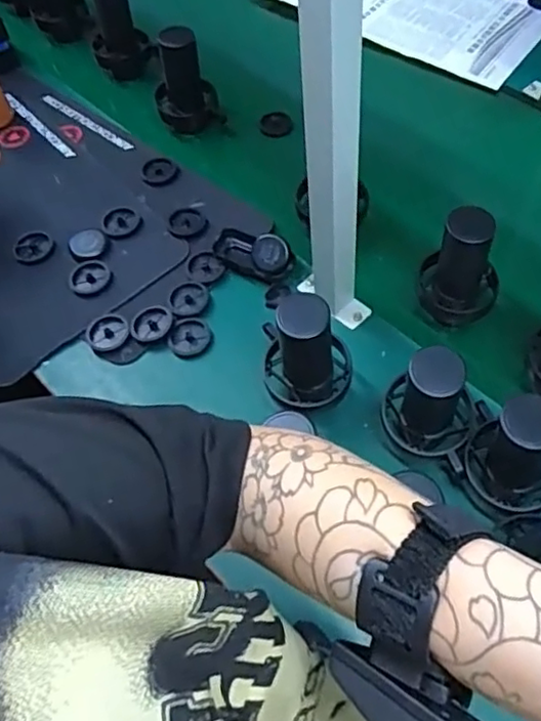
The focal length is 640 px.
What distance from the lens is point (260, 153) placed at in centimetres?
102.6

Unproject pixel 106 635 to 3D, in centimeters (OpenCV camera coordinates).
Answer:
(-5.7, 9.6, 25.3)

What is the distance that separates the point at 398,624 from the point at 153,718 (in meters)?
0.097

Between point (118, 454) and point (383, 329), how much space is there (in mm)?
559

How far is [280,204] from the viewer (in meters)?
1.009

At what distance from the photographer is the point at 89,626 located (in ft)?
0.800

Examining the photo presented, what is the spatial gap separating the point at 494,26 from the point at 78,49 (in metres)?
0.775

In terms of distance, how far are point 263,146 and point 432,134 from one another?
338mm

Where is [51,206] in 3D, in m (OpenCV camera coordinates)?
(-0.324, -0.243, 0.972)

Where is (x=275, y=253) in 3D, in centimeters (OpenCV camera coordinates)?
(1.0, -15.3, 85.1)

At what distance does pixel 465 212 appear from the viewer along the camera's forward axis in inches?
26.34

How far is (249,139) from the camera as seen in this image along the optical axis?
1033mm

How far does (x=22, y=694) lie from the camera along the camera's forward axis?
223mm

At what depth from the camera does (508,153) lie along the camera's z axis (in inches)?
42.10

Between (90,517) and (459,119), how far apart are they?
103.6 centimetres

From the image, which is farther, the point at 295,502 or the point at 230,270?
the point at 230,270

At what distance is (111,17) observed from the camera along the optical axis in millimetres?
1040

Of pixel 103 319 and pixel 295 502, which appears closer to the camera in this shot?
pixel 295 502

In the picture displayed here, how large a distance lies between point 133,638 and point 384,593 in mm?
98

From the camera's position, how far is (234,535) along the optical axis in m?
0.331
